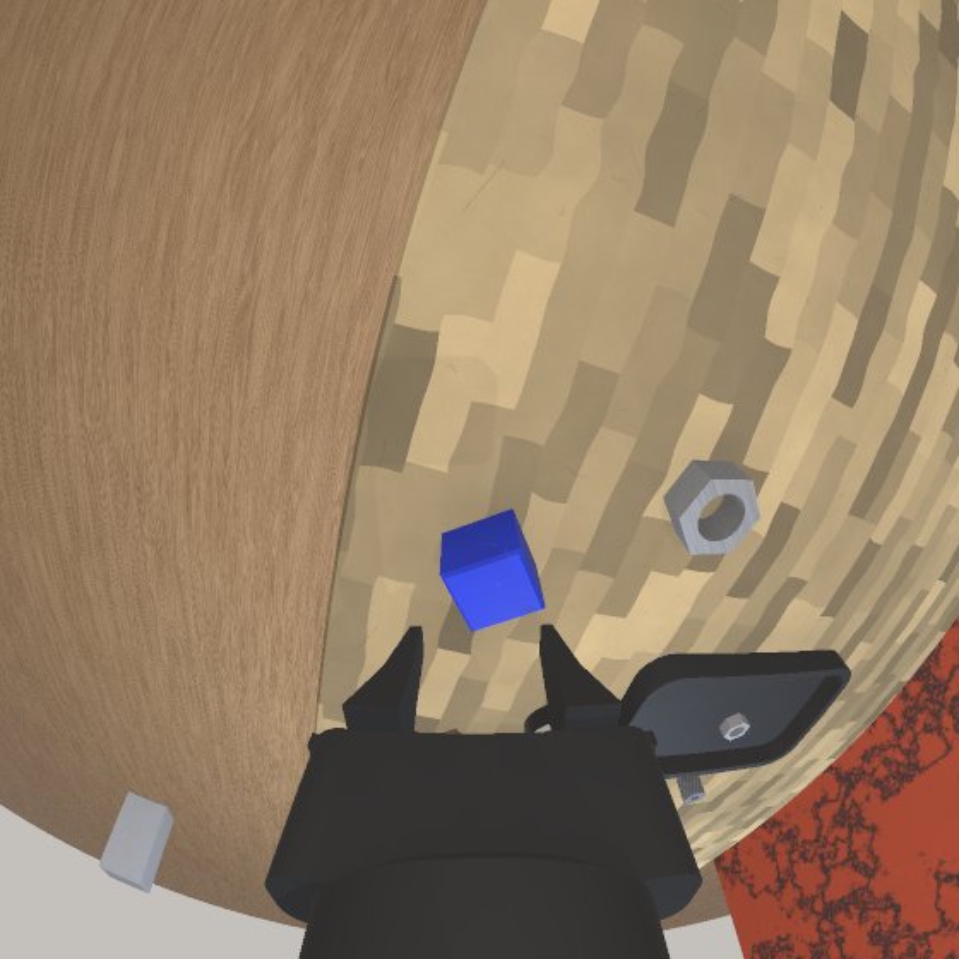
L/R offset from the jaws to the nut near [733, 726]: 7.2 inches to the right.
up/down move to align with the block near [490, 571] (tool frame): 0.7 inches up.
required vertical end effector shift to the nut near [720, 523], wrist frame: 1.0 inches up.
